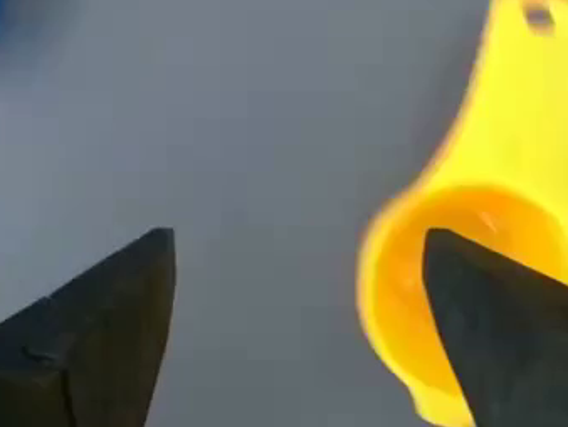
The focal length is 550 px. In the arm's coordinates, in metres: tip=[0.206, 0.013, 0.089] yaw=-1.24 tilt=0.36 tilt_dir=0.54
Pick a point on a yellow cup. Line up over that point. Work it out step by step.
Yellow cup: at (494, 190)
Where the gripper would land: (300, 203)
Offset right in the picture ≈ 0.060 m
Offset up in the picture ≈ 0.009 m
Picture right, in the arm's axes = (cos(yaw), sin(yaw)) = (cos(-1.24), sin(-1.24)) = (0.325, -0.946)
Picture up, in the arm's axes = (-sin(yaw), cos(yaw)) = (0.946, 0.325)
Move = offset right × picture right + offset up × picture up = 0.060 × (0.325, -0.946) + 0.009 × (0.946, 0.325) = (0.028, -0.054) m
New position = tip + move = (0.206, 0.013) + (0.028, -0.054) = (0.234, -0.041) m
Length of the move = √(0.028² + (-0.054)²) = 0.061 m
Lined up before the move (within 0.02 m)? 0.061 ≥ 0.02, so no
